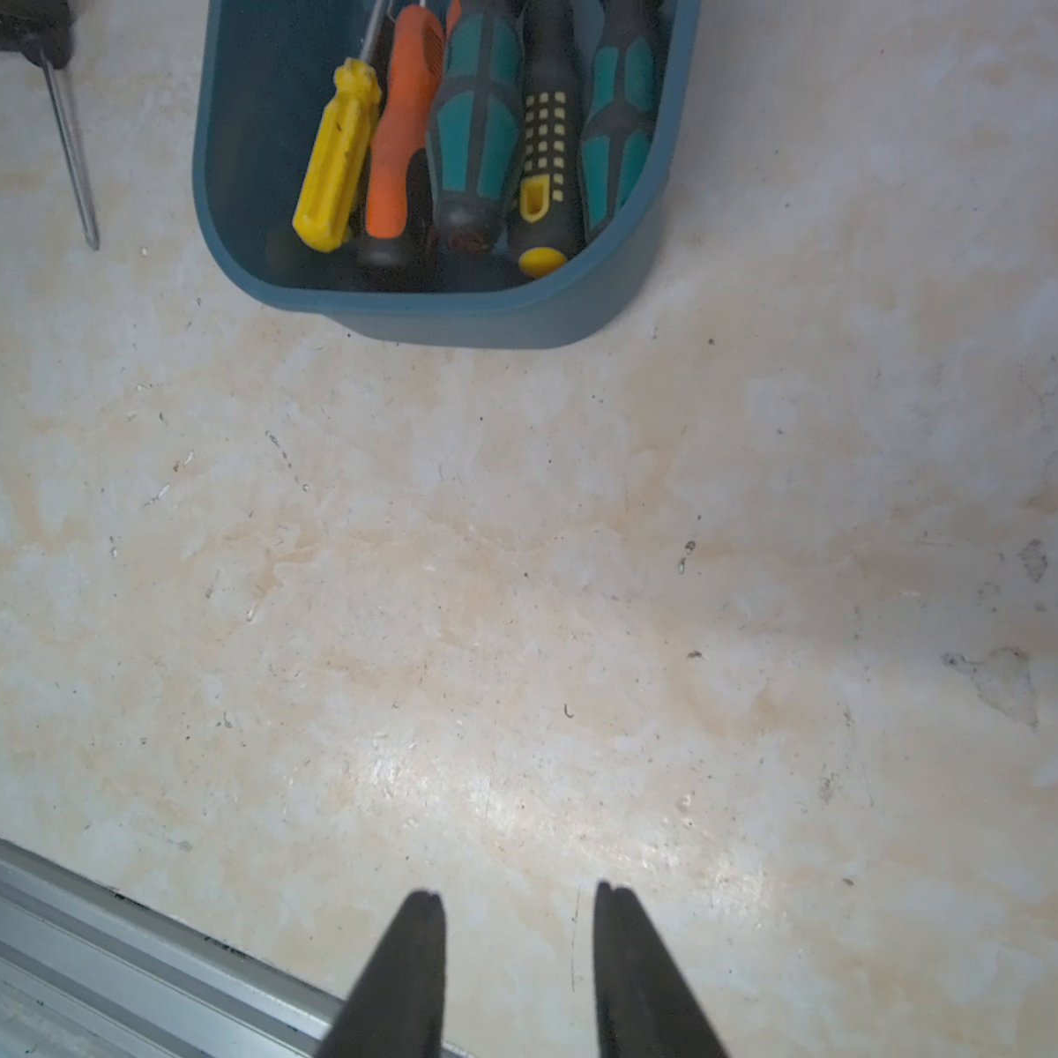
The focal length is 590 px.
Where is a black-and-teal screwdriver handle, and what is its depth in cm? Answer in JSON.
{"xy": [471, 126], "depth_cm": 18.2}
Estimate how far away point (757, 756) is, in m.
0.207
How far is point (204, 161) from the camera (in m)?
0.202
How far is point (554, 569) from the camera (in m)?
0.230
